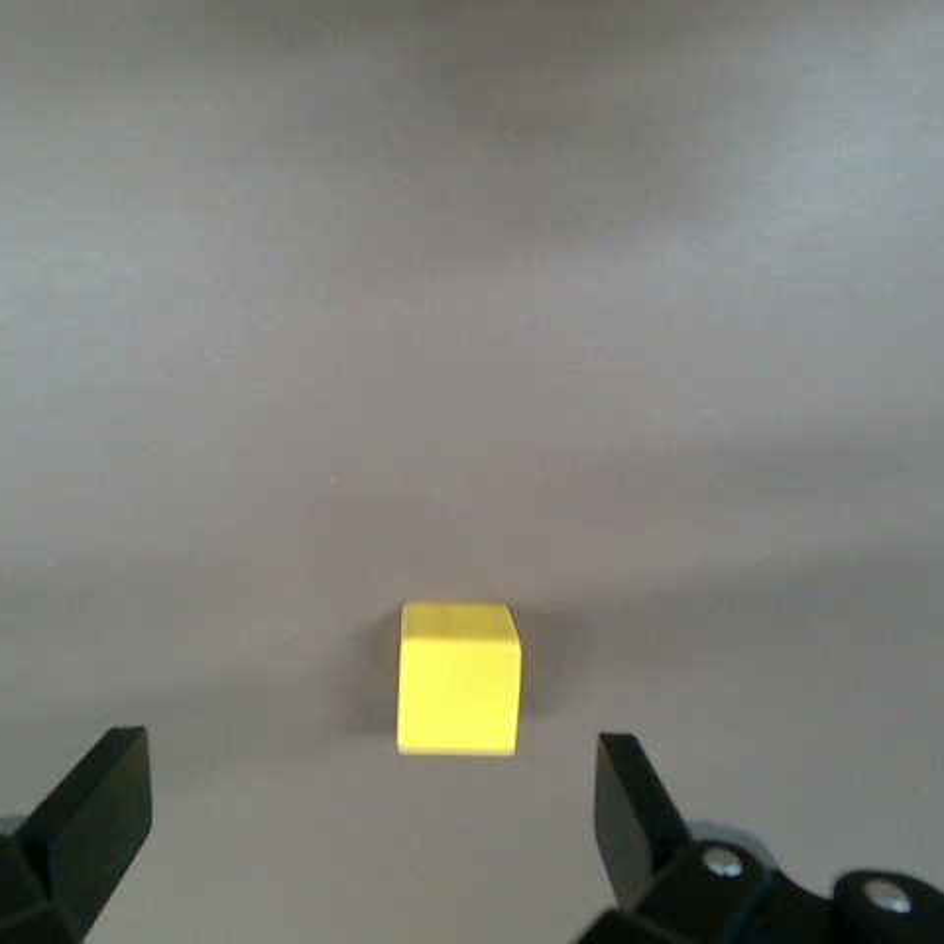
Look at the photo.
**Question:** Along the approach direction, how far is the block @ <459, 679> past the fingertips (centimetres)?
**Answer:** About 14.2 cm, forward only.

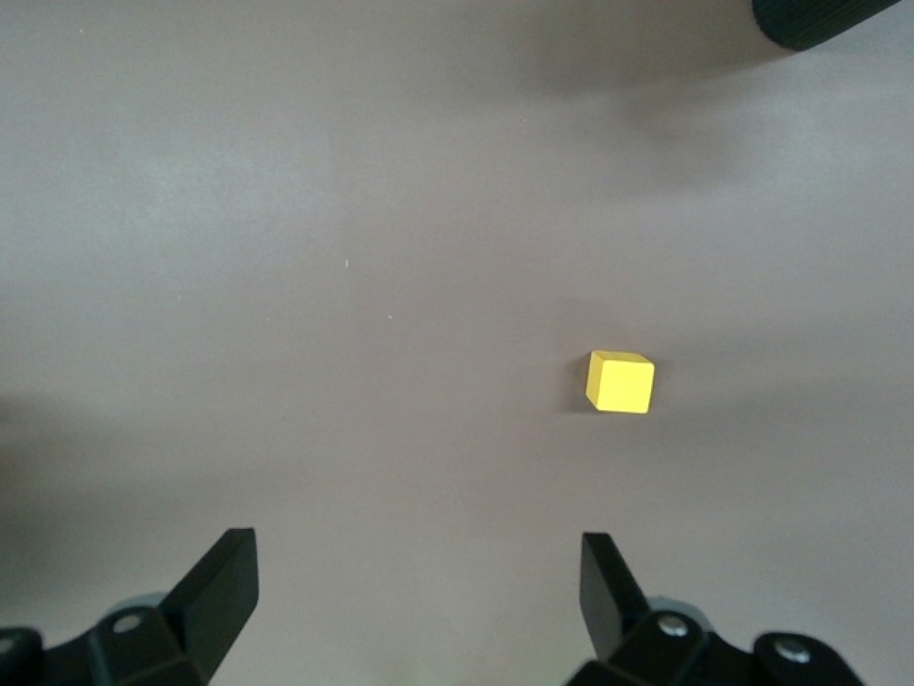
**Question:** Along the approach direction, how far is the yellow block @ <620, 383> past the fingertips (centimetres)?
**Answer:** About 35.3 cm, forward only.

